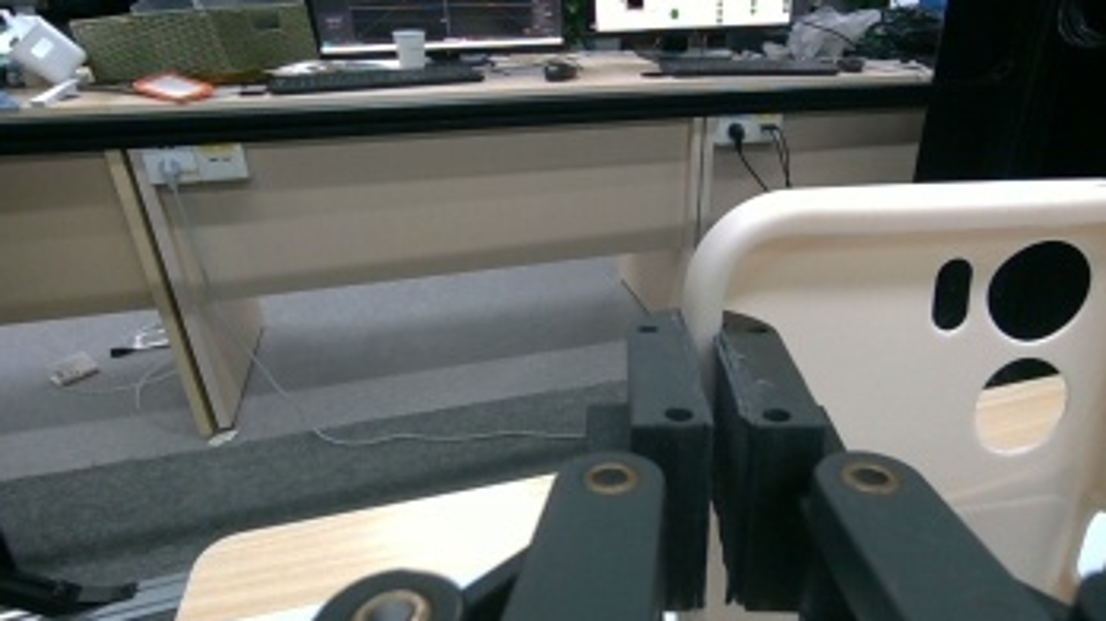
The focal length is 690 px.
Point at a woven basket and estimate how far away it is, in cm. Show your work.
Location: (213, 42)
Edges: (191, 9), (196, 72)
Span in pixels = √((196 - 191)² + (72 - 9)²) = 63 px
Real span ≈ 11.7 cm
Depth = focal length × real span / span in pixels = 690 × 11.7 / 63 = 128.1 cm
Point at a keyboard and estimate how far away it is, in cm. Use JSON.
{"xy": [356, 77], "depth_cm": 145.7}
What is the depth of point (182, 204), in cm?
135.1
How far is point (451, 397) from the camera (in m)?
1.755
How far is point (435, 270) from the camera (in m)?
1.637
